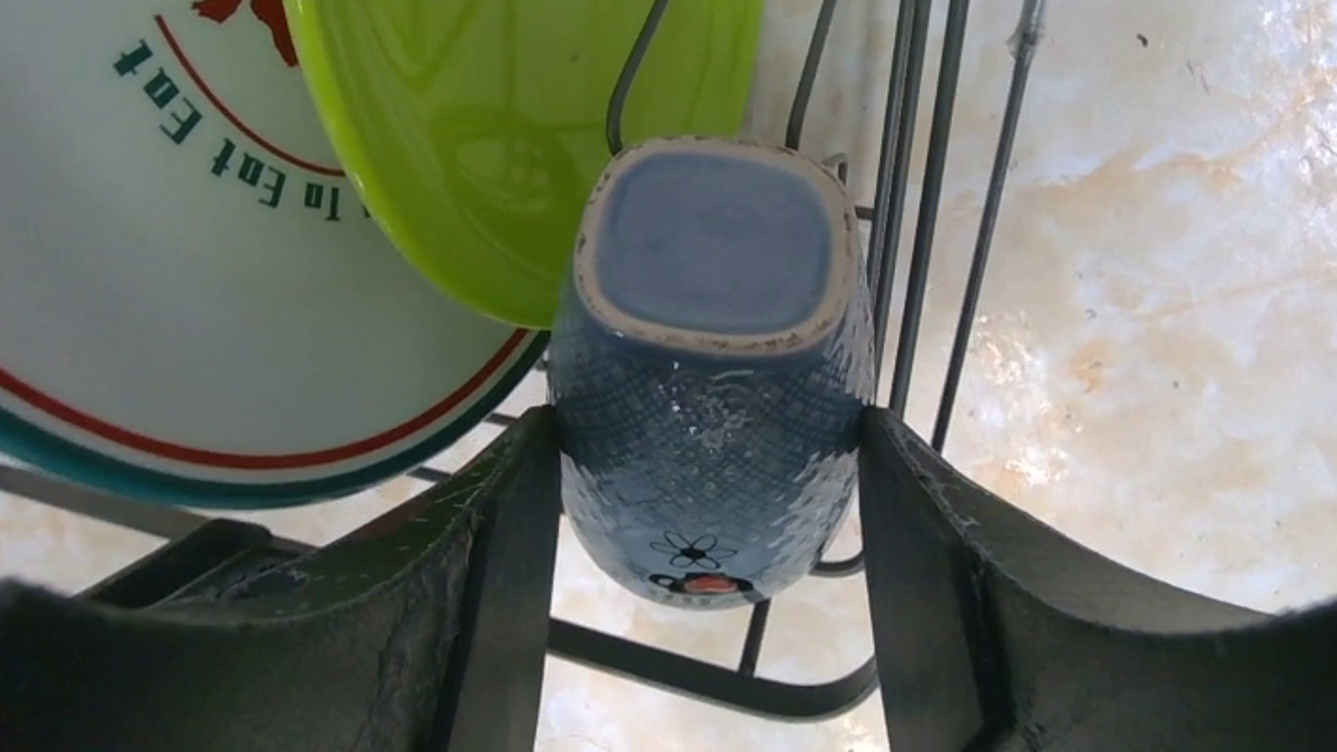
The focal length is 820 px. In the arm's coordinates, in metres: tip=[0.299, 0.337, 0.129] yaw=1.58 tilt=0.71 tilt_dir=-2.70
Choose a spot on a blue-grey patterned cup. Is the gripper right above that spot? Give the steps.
Blue-grey patterned cup: at (712, 382)
Where the gripper would land: (717, 426)
Error right in the picture ≈ 0.009 m
Error up in the picture ≈ 0.016 m
Picture right, in the arm's axes = (cos(yaw), sin(yaw)) = (cos(1.58), sin(1.58)) = (-0.009, 1.000)
Picture up, in the arm's axes = (-sin(yaw), cos(yaw)) = (-1.000, -0.009)
Move = error right · picture right + error up · picture up = 0.009 · (-0.009, 1.000) + 0.016 · (-1.000, -0.009) = (-0.016, 0.009) m
Target = tip + move = (0.299, 0.337) + (-0.016, 0.009) = (0.283, 0.346) m
Length of the move = √((-0.016)² + 0.009²) = 0.018 m
Lined up (within 0.02 m)? 0.018 < 0.02, so yes
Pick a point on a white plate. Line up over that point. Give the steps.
White plate: at (201, 350)
Where the gripper would land: (717, 426)
Error right in the picture ≈ -0.066 m
Error up in the picture ≈ 0.020 m
Picture right, in the arm's axes = (cos(yaw), sin(yaw)) = (cos(1.58), sin(1.58)) = (-0.009, 1.000)
Picture up, in the arm's axes = (-sin(yaw), cos(yaw)) = (-1.000, -0.009)
Move = error right · picture right + error up · picture up = -0.066 · (-0.009, 1.000) + 0.020 · (-1.000, -0.009) = (-0.019, -0.066) m
Target = tip + move = (0.299, 0.337) + (-0.019, -0.066) = (0.280, 0.271) m
Length of the move = √((-0.019)² + (-0.066)²) = 0.069 m
Already lined up (within 0.02 m)? 0.069 ≥ 0.02, so no
